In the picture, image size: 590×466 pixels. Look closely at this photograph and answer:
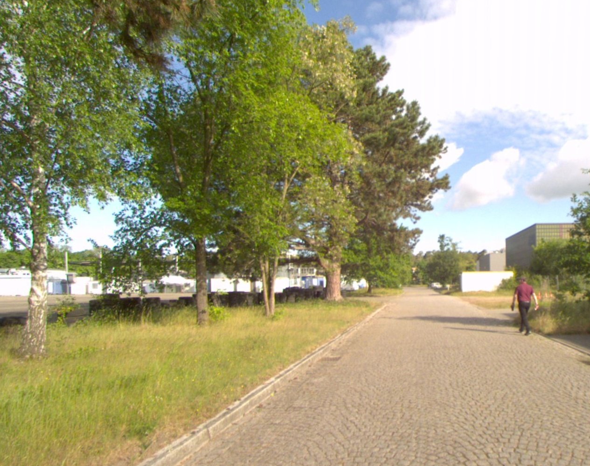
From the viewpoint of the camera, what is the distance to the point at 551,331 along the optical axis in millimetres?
11271

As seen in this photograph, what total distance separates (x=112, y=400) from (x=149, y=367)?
2.89 metres

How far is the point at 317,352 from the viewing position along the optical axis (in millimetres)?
10078

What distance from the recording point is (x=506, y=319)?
16769mm

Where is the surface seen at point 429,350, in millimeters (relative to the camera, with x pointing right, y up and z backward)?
(3294, -2833, -9764)

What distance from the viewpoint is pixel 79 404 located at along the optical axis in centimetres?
513

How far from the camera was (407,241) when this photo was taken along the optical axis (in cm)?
3156

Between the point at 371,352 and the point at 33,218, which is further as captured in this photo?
the point at 371,352

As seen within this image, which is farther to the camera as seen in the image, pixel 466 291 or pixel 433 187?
pixel 466 291

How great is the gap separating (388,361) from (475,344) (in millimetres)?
2922

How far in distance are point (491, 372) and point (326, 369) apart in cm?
338

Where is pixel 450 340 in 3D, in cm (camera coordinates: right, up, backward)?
(436, -298, -1104)

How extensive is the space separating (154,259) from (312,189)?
523cm

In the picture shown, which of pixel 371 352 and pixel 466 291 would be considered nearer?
pixel 371 352

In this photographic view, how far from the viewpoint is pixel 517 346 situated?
32.2ft

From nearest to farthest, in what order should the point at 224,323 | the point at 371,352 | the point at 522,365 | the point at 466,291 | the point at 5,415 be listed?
the point at 5,415, the point at 522,365, the point at 371,352, the point at 224,323, the point at 466,291

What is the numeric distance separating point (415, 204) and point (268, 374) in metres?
23.1

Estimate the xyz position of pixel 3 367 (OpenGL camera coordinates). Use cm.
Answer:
(-467, -233, -854)

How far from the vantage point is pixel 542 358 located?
8107mm

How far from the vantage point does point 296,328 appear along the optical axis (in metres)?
12.9

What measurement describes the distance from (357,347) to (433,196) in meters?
20.7

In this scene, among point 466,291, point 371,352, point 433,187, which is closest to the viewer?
point 371,352

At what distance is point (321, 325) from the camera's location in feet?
46.5
